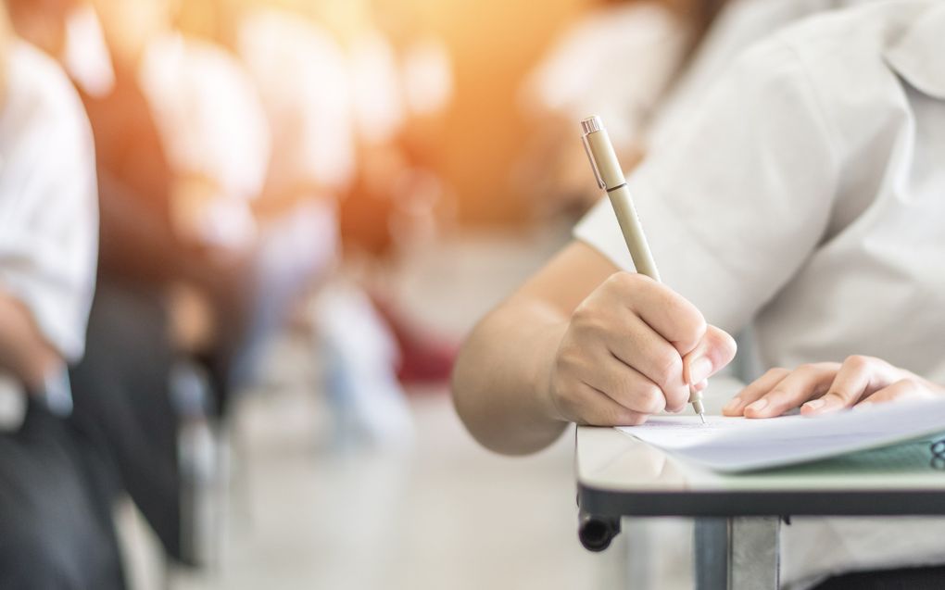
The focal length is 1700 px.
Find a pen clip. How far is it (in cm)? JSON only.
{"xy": [594, 163], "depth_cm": 73.9}
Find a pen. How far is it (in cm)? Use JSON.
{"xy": [623, 212], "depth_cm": 74.9}
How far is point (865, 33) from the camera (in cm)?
87.7
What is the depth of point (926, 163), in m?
0.863
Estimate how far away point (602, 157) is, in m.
0.735
